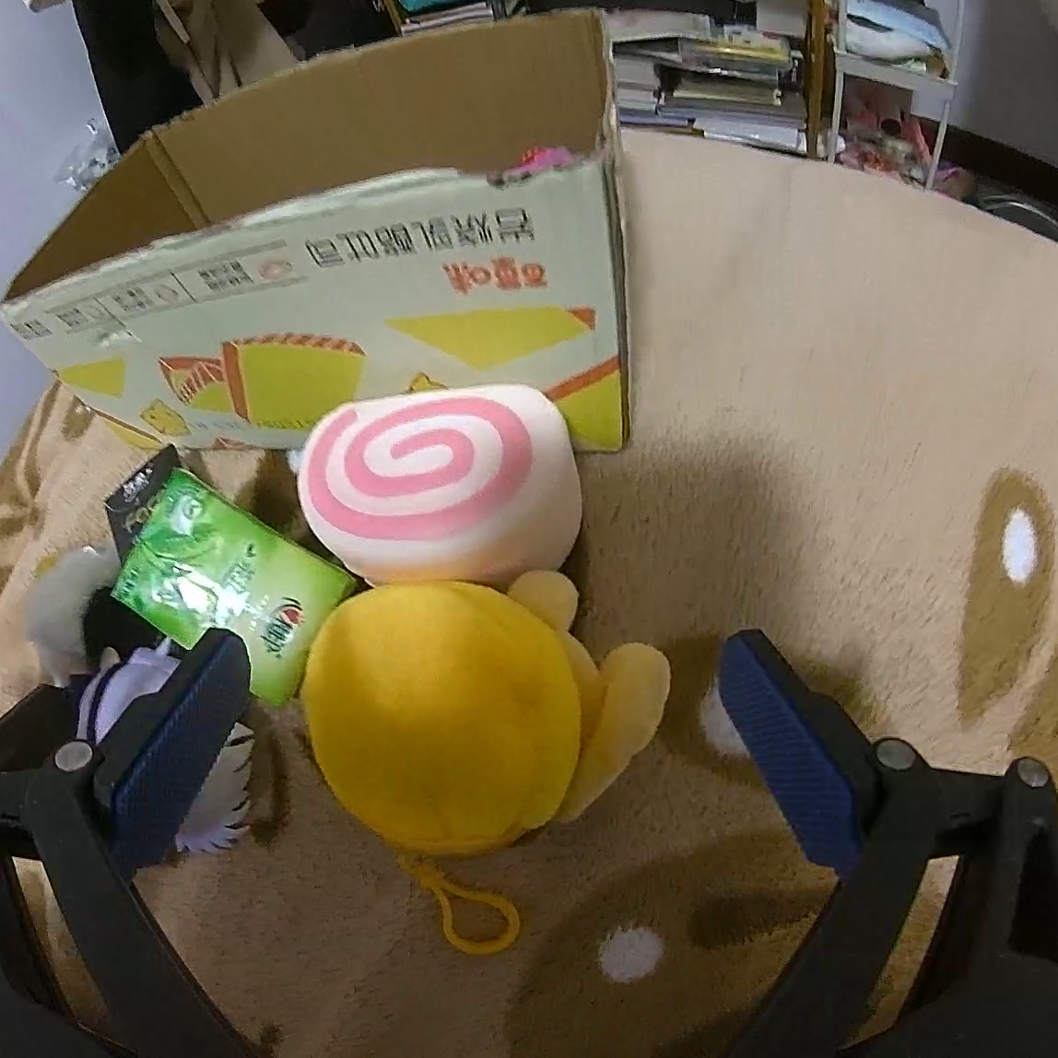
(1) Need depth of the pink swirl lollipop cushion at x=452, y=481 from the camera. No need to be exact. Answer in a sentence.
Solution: The estimated depth of the pink swirl lollipop cushion at x=452, y=481 from the camera is 148 mm.
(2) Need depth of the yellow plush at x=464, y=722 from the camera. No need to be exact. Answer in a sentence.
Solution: The estimated depth of the yellow plush at x=464, y=722 from the camera is 121 mm.
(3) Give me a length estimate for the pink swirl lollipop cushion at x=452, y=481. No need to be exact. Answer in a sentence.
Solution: The longest visible dimension of the pink swirl lollipop cushion at x=452, y=481 is 78 mm.
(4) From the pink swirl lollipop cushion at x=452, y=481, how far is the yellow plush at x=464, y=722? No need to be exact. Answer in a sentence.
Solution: The distance of the pink swirl lollipop cushion at x=452, y=481 from the yellow plush at x=464, y=722 is about 61 mm.
